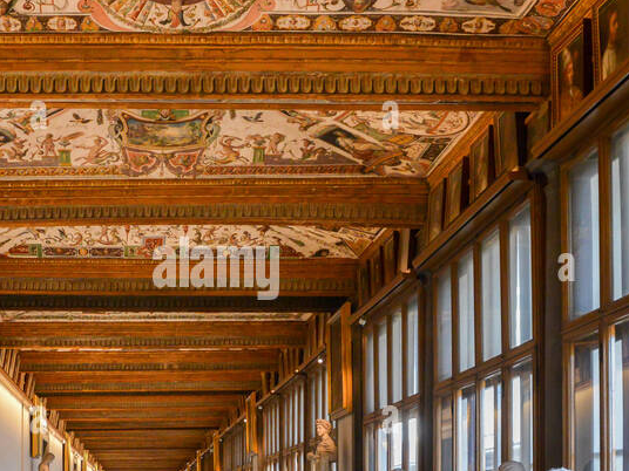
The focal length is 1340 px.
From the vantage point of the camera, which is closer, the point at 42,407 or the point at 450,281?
the point at 450,281

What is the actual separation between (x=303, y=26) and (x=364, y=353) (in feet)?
34.4

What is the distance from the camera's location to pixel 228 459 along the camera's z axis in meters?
46.4

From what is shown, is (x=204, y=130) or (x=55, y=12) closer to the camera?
(x=55, y=12)

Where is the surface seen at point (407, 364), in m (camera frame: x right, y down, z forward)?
(1.18, 1.65, 16.98)

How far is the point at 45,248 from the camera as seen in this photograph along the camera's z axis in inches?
746

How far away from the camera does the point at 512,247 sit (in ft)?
40.8

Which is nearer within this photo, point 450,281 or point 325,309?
point 450,281

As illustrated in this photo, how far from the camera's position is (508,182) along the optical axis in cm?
1173

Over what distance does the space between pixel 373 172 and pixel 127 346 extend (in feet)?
44.6

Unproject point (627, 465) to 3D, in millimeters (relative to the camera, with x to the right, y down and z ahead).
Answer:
(2163, 1603, 9358)

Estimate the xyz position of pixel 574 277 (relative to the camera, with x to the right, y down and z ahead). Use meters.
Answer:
(2.05, 0.34, 10.78)

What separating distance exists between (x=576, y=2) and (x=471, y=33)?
937 mm

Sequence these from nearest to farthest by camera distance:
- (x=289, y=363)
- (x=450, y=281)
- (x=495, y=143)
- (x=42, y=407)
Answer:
(x=495, y=143), (x=450, y=281), (x=289, y=363), (x=42, y=407)

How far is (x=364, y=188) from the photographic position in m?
15.3

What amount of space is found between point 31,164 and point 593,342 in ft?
22.1

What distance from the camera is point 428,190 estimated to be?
15.3 meters

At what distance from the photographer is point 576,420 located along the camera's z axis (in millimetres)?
10466

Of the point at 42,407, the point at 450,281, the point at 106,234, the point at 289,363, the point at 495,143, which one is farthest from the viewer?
the point at 42,407

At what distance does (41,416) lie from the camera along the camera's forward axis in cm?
3553

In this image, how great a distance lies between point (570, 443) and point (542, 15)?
329 centimetres

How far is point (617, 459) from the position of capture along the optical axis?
31.2ft

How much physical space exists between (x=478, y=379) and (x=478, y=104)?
3.58m
